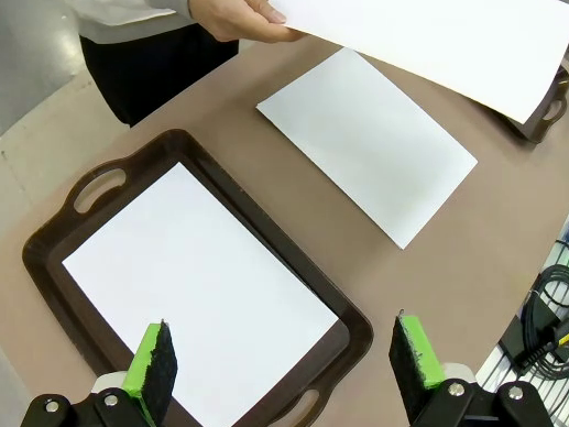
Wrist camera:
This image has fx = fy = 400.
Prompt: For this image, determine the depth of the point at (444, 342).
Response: roughly 48.8 cm

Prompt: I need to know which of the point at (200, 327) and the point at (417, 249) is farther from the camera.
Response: the point at (417, 249)

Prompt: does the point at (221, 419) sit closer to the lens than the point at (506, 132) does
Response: yep

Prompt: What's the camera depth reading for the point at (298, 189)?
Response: roughly 54.2 cm

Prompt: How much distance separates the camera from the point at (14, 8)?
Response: roughly 175.2 cm

